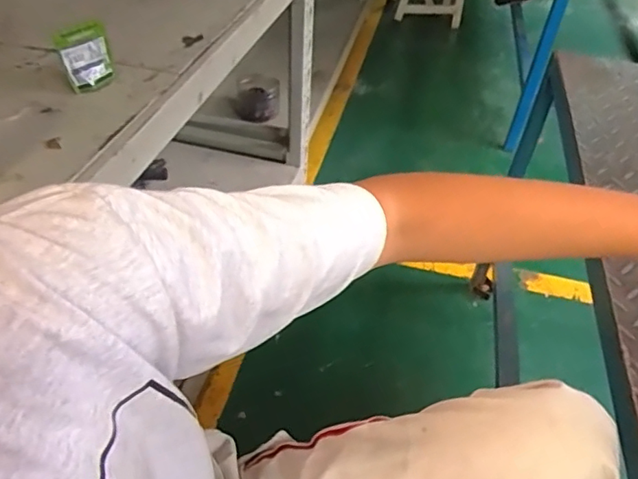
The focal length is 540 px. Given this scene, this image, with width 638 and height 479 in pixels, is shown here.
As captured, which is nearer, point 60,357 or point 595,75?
point 60,357

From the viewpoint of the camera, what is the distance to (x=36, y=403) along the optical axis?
0.210 meters

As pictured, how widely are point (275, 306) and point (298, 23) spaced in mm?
1211

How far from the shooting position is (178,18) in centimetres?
110.2

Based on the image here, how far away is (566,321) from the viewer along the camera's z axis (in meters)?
1.471

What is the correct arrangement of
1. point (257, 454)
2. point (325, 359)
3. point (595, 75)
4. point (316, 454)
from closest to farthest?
point (316, 454)
point (257, 454)
point (595, 75)
point (325, 359)

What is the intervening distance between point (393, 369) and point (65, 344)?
1.207 m

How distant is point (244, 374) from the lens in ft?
4.205

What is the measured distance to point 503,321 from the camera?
3.865 ft

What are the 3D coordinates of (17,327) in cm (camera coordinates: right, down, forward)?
(-11.0, 3.2, 19.9)

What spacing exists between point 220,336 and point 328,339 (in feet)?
3.559

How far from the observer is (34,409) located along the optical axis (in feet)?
0.690

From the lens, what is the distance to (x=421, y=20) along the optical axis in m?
2.663

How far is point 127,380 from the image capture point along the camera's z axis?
242 millimetres

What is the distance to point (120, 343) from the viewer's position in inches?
8.93

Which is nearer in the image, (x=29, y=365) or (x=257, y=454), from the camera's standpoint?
(x=29, y=365)

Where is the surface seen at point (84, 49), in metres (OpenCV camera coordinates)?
(-0.332, -0.270, 0.768)

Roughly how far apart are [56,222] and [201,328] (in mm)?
85

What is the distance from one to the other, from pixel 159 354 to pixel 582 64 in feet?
3.413

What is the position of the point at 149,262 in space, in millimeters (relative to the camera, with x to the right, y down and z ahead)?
(-76, 10, 243)

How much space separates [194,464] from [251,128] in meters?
1.621

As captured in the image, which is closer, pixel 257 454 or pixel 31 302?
pixel 31 302

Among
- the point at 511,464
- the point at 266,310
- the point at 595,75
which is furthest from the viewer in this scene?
the point at 595,75
